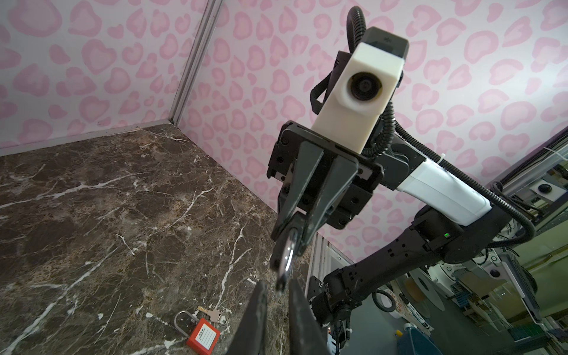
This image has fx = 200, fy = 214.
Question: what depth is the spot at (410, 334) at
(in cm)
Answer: 61.6

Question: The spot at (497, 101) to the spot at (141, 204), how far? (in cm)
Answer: 97.0

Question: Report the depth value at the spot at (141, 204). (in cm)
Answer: 47.7

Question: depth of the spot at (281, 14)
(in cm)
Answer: 61.0

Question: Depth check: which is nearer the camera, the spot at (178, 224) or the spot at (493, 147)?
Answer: spot at (178, 224)

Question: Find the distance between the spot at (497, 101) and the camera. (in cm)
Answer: 54.6

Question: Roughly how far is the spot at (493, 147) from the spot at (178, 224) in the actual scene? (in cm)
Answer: 90.6

